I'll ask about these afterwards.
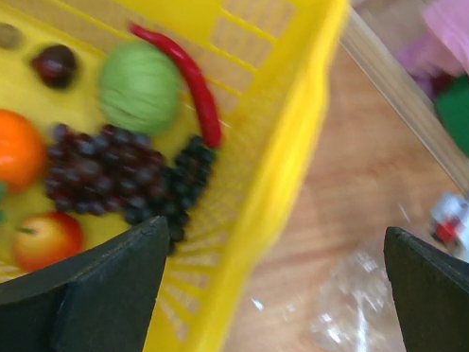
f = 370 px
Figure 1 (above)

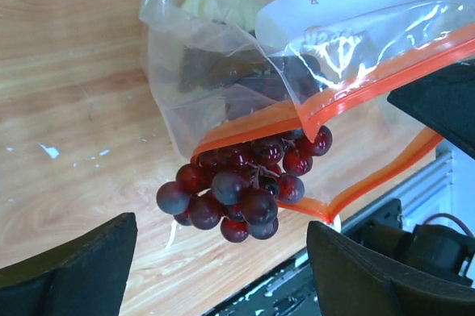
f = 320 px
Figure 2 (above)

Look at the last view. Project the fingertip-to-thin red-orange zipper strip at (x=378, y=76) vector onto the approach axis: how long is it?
0.017 meters

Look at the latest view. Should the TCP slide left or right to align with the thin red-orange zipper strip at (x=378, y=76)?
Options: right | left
right

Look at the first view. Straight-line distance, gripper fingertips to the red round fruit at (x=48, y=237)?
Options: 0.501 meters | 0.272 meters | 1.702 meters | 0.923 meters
0.272 meters

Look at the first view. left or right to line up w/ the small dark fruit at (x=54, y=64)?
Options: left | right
left

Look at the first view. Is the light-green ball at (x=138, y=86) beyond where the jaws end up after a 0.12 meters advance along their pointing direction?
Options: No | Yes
Yes

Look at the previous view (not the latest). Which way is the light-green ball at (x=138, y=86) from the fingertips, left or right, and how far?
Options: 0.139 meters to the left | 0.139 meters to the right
0.139 meters to the left

